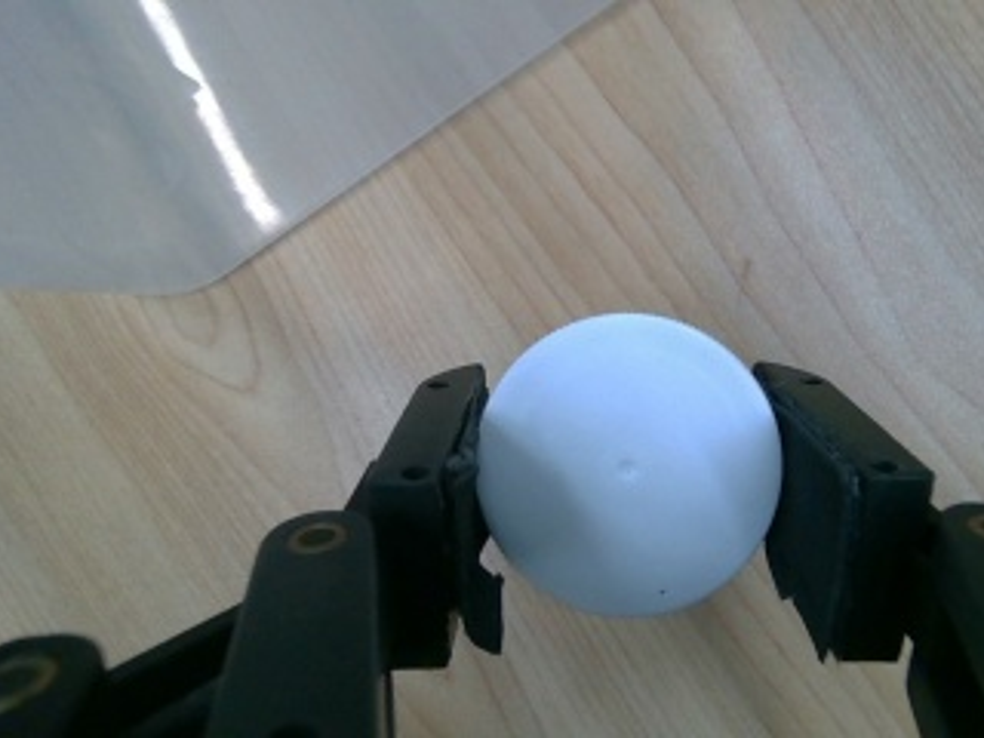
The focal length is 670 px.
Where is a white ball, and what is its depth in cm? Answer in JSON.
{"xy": [631, 453], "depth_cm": 8.5}
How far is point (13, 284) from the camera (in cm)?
14.7
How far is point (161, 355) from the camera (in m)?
0.146
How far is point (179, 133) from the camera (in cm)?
14.3
